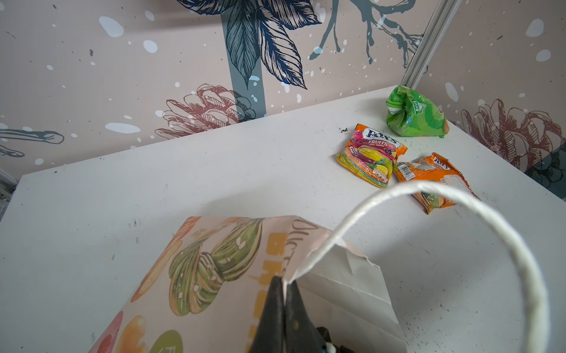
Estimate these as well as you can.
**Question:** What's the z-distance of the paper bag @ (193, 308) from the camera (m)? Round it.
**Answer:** approximately 0.12 meters

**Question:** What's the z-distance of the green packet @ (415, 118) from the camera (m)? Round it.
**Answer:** approximately 0.50 meters

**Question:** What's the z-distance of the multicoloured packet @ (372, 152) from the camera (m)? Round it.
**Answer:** approximately 0.47 meters

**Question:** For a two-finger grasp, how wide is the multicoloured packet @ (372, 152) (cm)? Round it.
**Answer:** approximately 11 centimeters

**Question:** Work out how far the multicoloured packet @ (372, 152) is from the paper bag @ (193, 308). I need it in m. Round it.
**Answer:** approximately 0.45 meters

